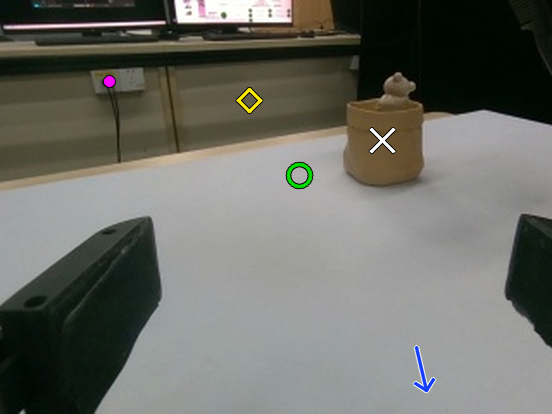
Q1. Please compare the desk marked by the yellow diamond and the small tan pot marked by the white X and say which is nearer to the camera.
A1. the small tan pot

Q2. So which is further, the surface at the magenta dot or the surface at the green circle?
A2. the surface at the magenta dot

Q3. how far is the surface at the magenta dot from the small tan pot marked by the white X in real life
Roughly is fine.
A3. 1240 mm

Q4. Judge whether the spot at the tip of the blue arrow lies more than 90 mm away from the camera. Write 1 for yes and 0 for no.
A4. 1

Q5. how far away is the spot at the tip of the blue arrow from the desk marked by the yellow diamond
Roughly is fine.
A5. 1528 mm

